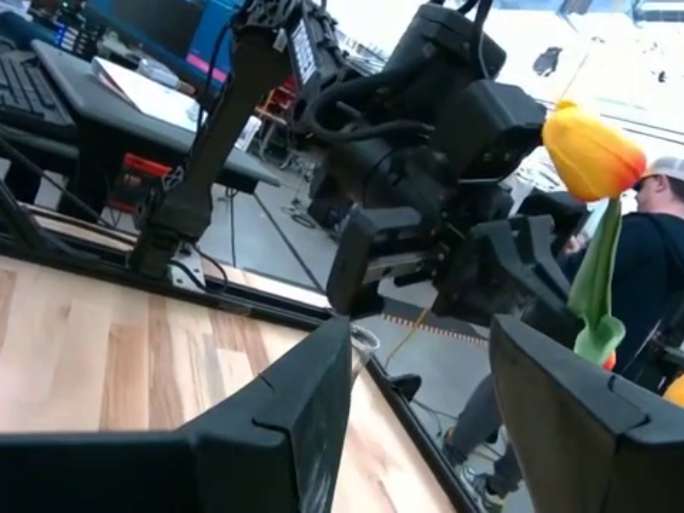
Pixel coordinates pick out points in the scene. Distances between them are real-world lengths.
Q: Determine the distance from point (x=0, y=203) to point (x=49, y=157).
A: A straight line from point (x=0, y=203) to point (x=49, y=157) would be 33 cm long.
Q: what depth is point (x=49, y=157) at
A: Point (x=49, y=157) has a depth from the camera of 87 cm.
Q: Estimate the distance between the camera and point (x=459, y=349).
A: Along the camera's viewing axis, point (x=459, y=349) is 408 cm out.
